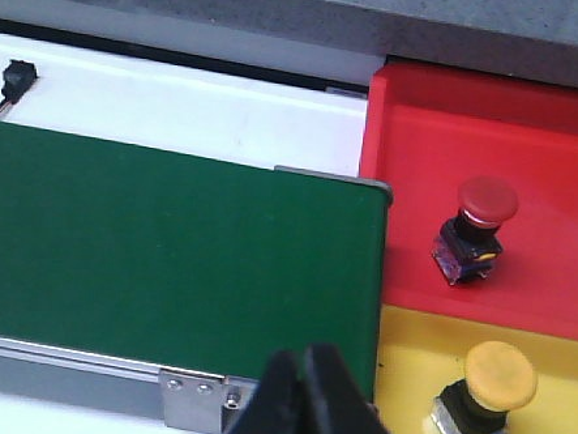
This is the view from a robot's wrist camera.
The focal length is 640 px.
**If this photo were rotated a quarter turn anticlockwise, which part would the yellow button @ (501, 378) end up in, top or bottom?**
Top

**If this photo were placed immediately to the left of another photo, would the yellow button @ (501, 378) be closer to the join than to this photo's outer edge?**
Yes

